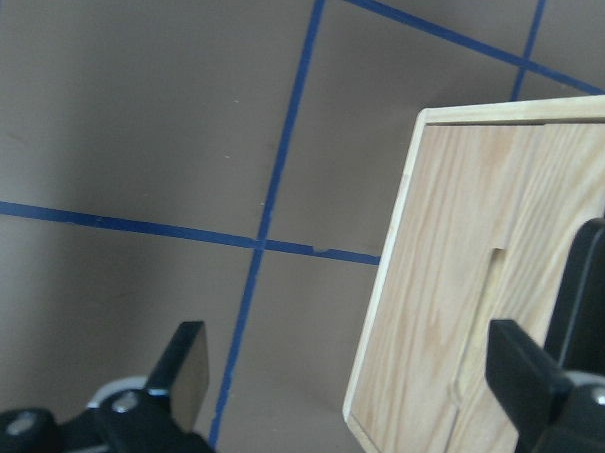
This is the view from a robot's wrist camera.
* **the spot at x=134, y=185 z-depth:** 38.8 centimetres.
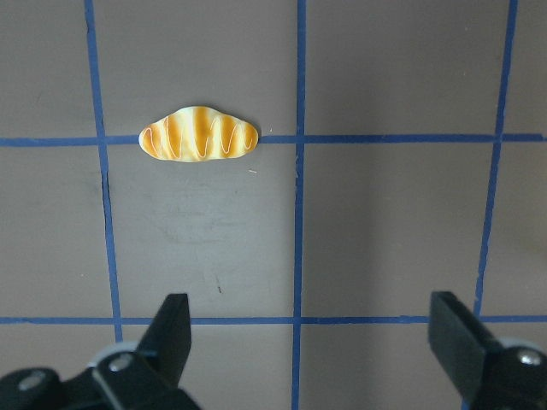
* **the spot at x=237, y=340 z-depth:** 53.6 centimetres.
